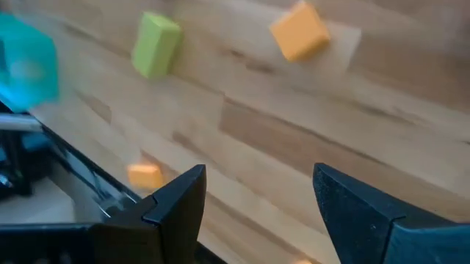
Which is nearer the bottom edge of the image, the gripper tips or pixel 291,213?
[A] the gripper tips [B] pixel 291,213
[B] pixel 291,213
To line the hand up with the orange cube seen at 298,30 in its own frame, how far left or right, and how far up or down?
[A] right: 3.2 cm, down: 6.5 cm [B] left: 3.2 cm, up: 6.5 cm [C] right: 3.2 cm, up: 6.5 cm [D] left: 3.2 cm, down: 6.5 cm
[C] right: 3.2 cm, up: 6.5 cm
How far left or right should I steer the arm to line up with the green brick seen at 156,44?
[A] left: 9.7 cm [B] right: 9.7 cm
[A] left: 9.7 cm
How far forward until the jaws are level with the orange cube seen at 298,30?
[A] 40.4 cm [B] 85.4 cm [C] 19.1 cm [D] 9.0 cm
[D] 9.0 cm
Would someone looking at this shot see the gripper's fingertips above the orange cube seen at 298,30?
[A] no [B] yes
[A] no
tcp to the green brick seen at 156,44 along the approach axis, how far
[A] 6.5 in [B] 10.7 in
[A] 6.5 in
